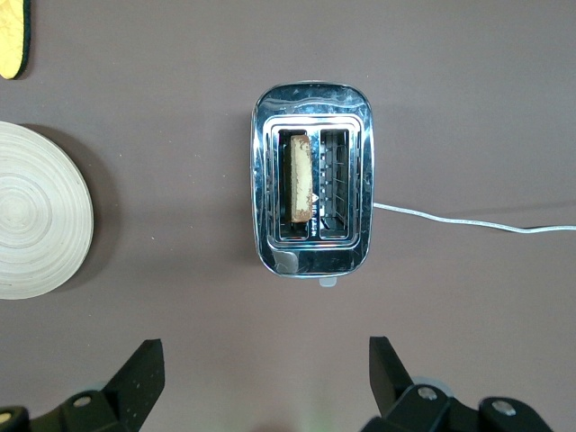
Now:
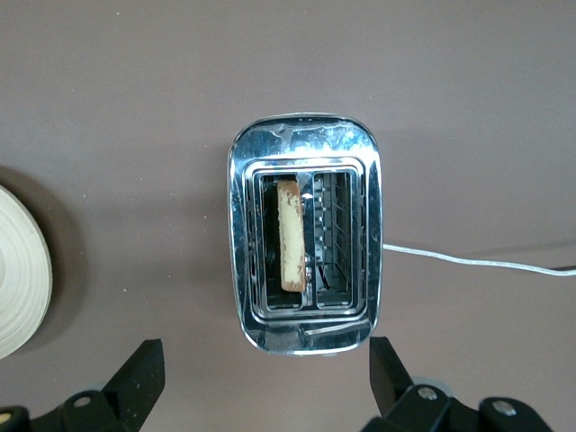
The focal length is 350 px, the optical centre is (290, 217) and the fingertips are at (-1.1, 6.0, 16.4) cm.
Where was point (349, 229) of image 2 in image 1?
[347, 176]
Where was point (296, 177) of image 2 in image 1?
[306, 132]
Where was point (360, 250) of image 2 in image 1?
[355, 193]
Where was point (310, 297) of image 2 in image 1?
[315, 229]
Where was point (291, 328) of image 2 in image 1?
[298, 254]
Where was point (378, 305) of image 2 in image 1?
[369, 242]
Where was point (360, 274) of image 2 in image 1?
[355, 212]
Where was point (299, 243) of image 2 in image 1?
[308, 179]
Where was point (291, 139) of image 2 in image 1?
[303, 100]
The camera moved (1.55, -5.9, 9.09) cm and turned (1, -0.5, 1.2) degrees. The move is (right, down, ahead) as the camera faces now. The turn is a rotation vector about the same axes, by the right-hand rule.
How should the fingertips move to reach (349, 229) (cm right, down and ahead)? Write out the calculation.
Match in image 1: (347, 176)
Lens distortion: small
With the camera's turn undone = (347, 176) rotated by (-1, 0.5, -1.2) degrees = (349, 181)
Shift in y = 181 − 229 = -48 px
Pixels from centre = 181 − 217 = -36 px
Depth = (focal length × move down − pixels from centre × move ahead) ÷ shift = (350 × (-5.9) − (-36) × 9.09) ÷ (-48) = (-2065 − (-327.24)) ÷ (-48) = -1737.76 ÷ (-48) = 36.2 cm
Right of the camera = (x − centre x) × depth ÷ focal length = (349 − 290) × 36.2 ÷ 350 = 6.1 cm
Down from the camera = (y − centre y) × depth ÷ focal length = (229 − 217) × 36.2 ÷ 350 = 1.2 cm
From the fingertips = (right, down, depth) − fingertips = (6.1, 1.2, 36.2) − (-1.1, 6.0, 16.4) = (7.2, -4.8, 19.8) cm
Between the fingers? no
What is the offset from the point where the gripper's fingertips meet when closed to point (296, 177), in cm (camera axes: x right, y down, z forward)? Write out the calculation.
Match in image 1: (306, 132)
Lens distortion: small
With the camera's turn undone = (306, 132) rotated by (-1, 0.5, -1.2) degrees = (307, 138)
Shift in y = 138 − 177 = -39 px
Pixels from centre = 138 − 217 = -79 px
Depth = (focal length × move down − pixels from centre × move ahead) ÷ shift = (350 × (-5.9) − (-79) × 9.09) ÷ (-39) = (-2065 − (-718.11)) ÷ (-39) = -1346.89 ÷ (-39) = 34.5 cm
Right of the camera = (x − centre x) × depth ÷ focal length = (296 − 290) × 34.5 ÷ 350 = 0.6 cm
Down from the camera = (y − centre y) × depth ÷ focal length = (177 − 217) × 34.5 ÷ 350 = -3.9 cm
From the fingertips = (right, down, depth) − fingertips = (0.6, -3.9, 34.5) − (-1.1, 6.0, 16.4) = (1.7, -9.9, 18.1) cm
Between the fingers? no
